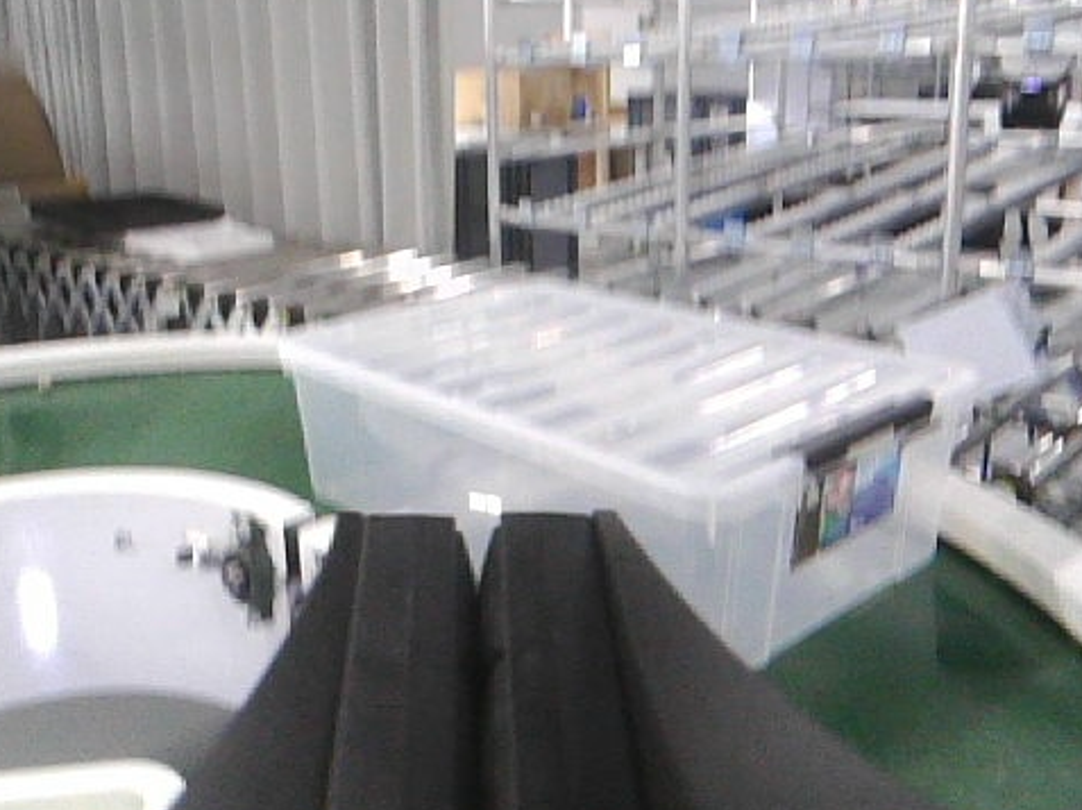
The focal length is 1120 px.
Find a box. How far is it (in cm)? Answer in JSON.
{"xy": [772, 518], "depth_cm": 80.3}
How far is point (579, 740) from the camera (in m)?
0.087
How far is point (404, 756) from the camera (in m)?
0.082
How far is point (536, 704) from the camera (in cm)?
9.0
